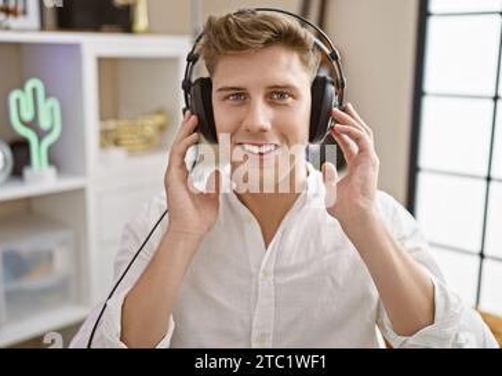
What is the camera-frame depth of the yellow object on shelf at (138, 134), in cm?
142.7
